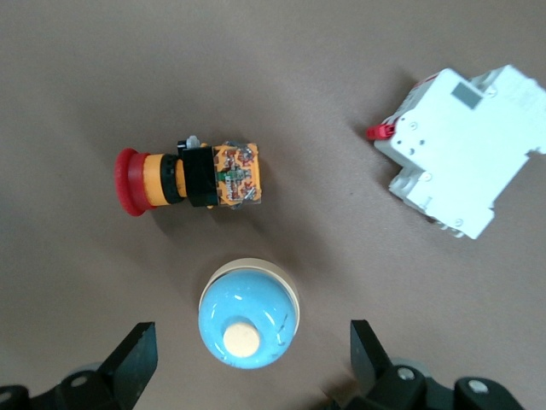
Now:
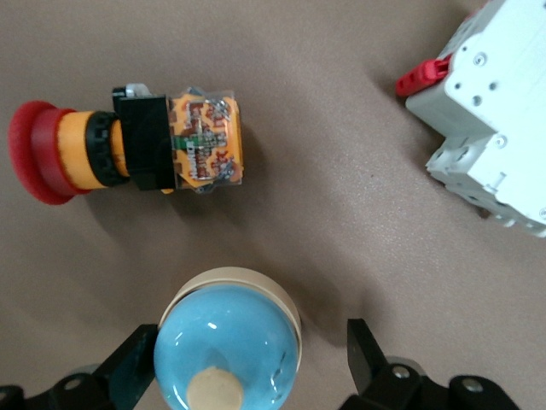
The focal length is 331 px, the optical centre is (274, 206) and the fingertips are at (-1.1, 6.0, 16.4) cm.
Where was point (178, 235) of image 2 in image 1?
[214, 234]
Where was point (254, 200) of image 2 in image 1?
[268, 211]
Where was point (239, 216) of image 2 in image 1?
[257, 222]
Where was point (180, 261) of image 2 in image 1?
[215, 252]
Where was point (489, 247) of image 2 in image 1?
[434, 243]
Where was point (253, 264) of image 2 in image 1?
[266, 253]
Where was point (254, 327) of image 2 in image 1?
[266, 298]
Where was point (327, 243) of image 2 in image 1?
[319, 240]
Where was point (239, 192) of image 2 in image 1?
[258, 206]
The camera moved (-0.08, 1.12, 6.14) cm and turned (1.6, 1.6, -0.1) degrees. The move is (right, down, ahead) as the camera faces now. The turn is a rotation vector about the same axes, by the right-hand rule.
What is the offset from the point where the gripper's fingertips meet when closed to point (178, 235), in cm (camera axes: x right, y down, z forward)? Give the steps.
Same point in image 1: (214, 234)
Lens distortion: small
With the camera's turn undone = (214, 234) rotated by (-1.6, -1.6, 0.1) degrees = (204, 243)
Parallax in x = 204 − 178 = 26 px
Pixels from centre = 204 − 274 = -70 px
Depth = (focal length × move right − pixels from centre × move ahead) ÷ parallax = (331 × (-0.08) − (-70) × 6.14) ÷ 26 = (-26.48 − (-429.8)) ÷ 26 = 403.32 ÷ 26 = 15.5 cm
Right of the camera = (x − centre x) × depth ÷ focal length = (178 − 274) × 15.5 ÷ 331 = -4.5 cm
Down from the camera = (y − centre y) × depth ÷ focal length = (235 − 206) × 15.5 ÷ 331 = 1.4 cm
Offset = (right, down, depth) − fingertips = (-4.5, 1.4, 15.5) − (-1.1, 6.0, 16.4) = (-3.4, -4.6, -0.9) cm
Would the fingertips close on that exact spot? no
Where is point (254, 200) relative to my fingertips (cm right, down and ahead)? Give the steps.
Same point in image 1: (268, 211)
Lens distortion: small
With the camera's turn undone = (268, 211) rotated by (-1.6, -1.6, 0.1) degrees = (259, 220)
Parallax in y = 220 − 200 = 20 px
Pixels from centre = 220 − 206 = 14 px
Depth = (focal length × move down − pixels from centre × move ahead) ÷ parallax = (331 × 1.12 − 14 × 6.14) ÷ 20 = (370.72 − 85.96) ÷ 20 = 284.76 ÷ 20 = 14.2 cm
Right of the camera = (x − centre x) × depth ÷ focal length = (254 − 274) × 14.2 ÷ 331 = -0.9 cm
Down from the camera = (y − centre y) × depth ÷ focal length = (200 − 206) × 14.2 ÷ 331 = -0.3 cm
Offset = (right, down, depth) − fingertips = (-0.9, -0.3, 14.2) − (-1.1, 6.0, 16.4) = (0.2, -6.3, -2.2) cm
Would the fingertips close on that exact spot? no
